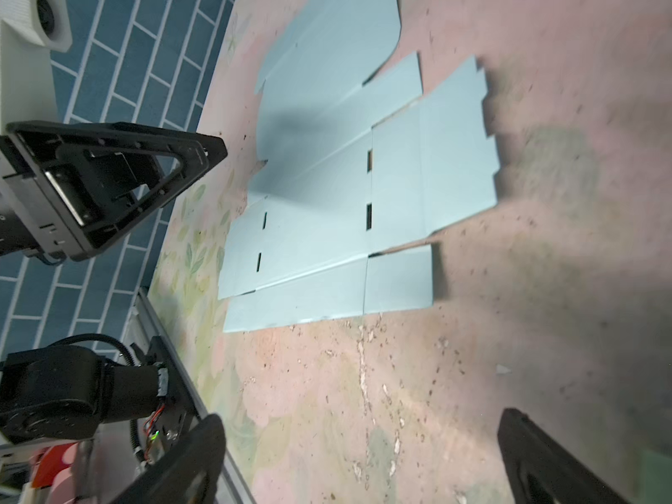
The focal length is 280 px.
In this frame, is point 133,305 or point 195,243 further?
point 133,305

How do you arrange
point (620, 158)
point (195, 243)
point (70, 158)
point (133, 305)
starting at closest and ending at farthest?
point (620, 158), point (70, 158), point (195, 243), point (133, 305)

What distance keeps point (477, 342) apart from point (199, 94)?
719 mm

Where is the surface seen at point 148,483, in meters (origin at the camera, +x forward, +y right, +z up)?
(0.067, -0.043, -0.050)

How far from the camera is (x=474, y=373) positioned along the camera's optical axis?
5.41 inches

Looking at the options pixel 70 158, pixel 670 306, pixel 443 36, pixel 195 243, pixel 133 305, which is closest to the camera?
pixel 670 306

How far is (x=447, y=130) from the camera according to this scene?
0.173 meters

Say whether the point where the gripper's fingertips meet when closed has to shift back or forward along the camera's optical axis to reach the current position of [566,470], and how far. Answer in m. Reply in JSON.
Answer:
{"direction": "back", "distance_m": 0.031}

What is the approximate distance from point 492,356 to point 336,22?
33.1 cm

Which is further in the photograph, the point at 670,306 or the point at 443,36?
the point at 443,36

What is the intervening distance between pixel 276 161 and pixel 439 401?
0.926 feet

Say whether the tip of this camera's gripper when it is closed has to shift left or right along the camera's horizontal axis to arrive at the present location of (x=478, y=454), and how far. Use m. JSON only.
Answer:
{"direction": "right", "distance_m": 0.062}

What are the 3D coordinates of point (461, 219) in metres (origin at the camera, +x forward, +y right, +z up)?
(0.148, 0.068, 0.016)

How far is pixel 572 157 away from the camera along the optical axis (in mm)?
128

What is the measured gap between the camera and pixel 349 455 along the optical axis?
0.180 m

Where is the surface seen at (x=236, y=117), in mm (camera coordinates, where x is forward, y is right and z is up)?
(456, -149, 191)

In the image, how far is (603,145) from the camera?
0.395ft

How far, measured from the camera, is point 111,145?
0.544 ft

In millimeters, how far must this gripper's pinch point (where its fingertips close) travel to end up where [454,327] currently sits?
84

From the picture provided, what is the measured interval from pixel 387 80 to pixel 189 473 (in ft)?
0.832

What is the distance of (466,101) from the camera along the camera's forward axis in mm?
167

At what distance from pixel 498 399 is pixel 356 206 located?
150 millimetres

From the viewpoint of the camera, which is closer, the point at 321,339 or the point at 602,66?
the point at 602,66

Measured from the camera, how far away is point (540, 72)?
14.7 centimetres

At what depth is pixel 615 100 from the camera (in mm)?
121

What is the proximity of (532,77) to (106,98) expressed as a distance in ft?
2.234

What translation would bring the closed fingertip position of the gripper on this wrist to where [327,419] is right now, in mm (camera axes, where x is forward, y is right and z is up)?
(108, -12, -58)
